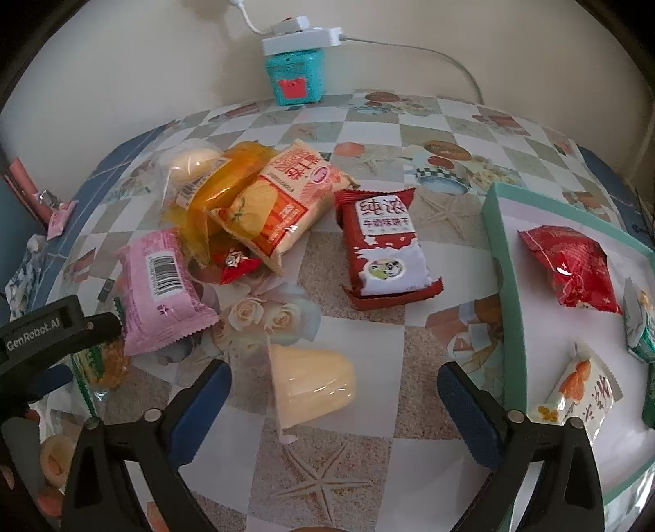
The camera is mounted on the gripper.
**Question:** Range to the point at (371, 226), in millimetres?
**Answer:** 139 millimetres

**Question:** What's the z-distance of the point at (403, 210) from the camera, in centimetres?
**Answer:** 14.6 centimetres

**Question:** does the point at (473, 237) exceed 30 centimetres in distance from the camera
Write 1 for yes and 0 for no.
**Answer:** 0

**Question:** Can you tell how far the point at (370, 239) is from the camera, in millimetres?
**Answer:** 134 millimetres

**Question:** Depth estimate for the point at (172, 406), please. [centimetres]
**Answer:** 6.7 centimetres

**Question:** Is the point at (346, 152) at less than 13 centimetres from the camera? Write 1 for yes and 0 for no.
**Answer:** 0

